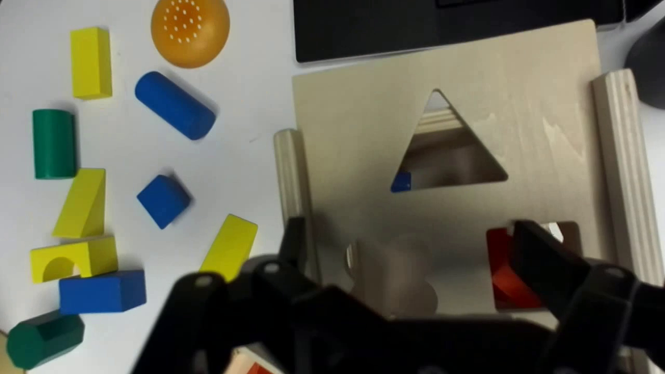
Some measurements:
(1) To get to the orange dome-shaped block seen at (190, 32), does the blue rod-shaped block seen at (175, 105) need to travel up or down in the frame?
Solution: up
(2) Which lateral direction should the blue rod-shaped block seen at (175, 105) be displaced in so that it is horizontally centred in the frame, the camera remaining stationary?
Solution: right
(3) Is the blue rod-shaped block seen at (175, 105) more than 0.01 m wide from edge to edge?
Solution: Yes
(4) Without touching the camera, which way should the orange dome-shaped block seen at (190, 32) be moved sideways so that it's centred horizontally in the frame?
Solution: right
